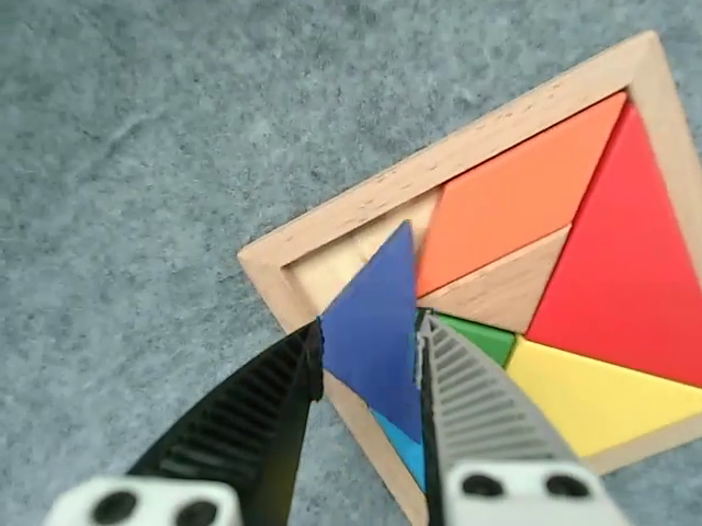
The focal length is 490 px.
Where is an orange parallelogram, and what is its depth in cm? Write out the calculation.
Location: (516, 197)
Edge pixels: (499, 155), (541, 238)
Size in pixels = √((541 - 499)² + (238 - 155)²) = 93 px
Physical size ≈ 2.6 cm
Depth = focal length × physical size / size in pixels = 490 × 2.6 / 93 = 13.7 cm
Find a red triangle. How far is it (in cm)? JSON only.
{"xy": [625, 252], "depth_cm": 13.5}
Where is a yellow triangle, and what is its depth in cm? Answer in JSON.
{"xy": [592, 396], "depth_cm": 15.0}
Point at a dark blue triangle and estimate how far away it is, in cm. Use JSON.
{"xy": [378, 330], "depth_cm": 12.8}
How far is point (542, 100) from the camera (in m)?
0.124
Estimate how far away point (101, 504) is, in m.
0.072
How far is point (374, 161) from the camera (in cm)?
14.1
